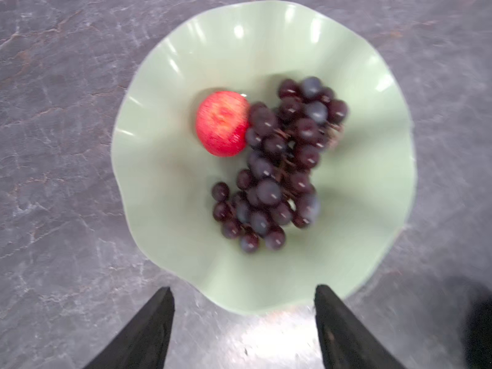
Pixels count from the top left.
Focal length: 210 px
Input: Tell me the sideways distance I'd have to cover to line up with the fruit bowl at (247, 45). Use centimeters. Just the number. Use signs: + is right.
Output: 1
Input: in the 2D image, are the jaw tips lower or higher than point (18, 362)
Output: higher
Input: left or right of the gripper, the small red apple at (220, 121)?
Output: left
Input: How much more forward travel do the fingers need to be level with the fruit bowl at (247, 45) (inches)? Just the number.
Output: 6
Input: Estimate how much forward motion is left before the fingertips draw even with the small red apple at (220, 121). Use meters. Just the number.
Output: 0.11
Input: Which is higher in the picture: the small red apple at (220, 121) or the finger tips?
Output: the small red apple at (220, 121)
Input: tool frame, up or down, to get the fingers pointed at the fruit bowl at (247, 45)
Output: up
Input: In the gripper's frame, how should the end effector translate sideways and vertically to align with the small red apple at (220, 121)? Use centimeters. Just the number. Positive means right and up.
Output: [-1, 5]
